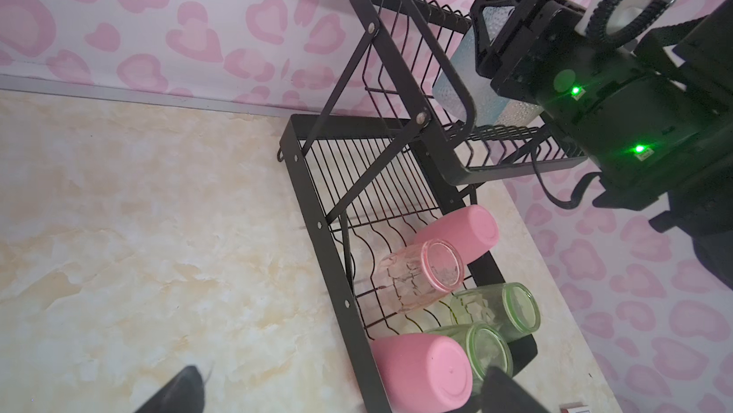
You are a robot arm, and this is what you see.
[request] Is the pink cup at (422, 362) on the gripper's right or left side?
[reply] Right.
[request] Is the black dish rack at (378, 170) on the gripper's right or left side?
[reply] Right.
[request] How much farther forward along the gripper's axis is the pink cup at (422, 362) than the fingertips?
[reply] About 130 millimetres.
